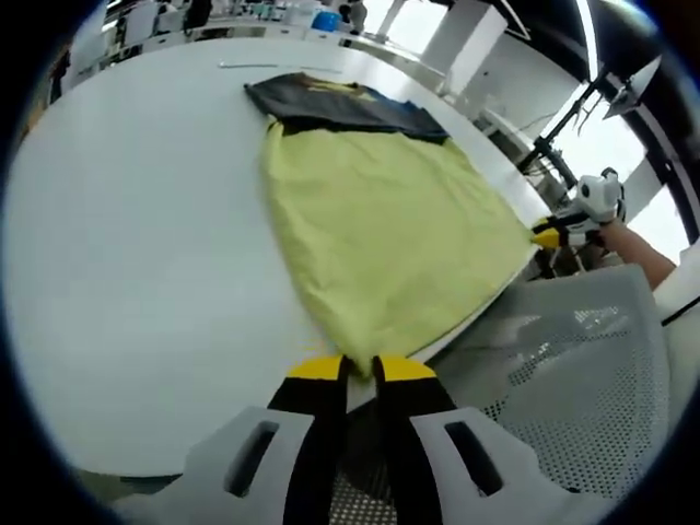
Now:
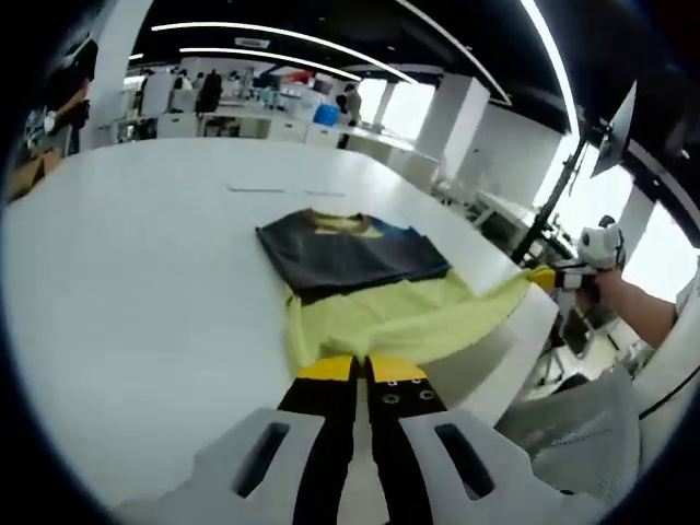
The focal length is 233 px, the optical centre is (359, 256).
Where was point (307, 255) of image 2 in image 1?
[297, 100]
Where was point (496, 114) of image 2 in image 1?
[511, 44]
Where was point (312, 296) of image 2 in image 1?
[296, 128]
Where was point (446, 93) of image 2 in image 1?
[460, 15]
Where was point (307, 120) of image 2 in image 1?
[305, 26]
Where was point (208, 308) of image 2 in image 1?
[184, 144]
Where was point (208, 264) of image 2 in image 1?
[191, 114]
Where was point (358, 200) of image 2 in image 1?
[355, 77]
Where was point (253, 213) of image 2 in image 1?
[243, 79]
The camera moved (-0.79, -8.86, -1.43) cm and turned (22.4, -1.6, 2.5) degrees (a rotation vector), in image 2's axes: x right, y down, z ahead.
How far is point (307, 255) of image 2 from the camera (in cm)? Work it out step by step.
In image 1: (297, 100)
Lens distortion: too large to triangulate
Depth ≈ 32.0 cm
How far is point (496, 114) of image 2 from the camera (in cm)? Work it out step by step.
In image 1: (511, 44)
Lens distortion: too large to triangulate
Depth ≈ 373.9 cm
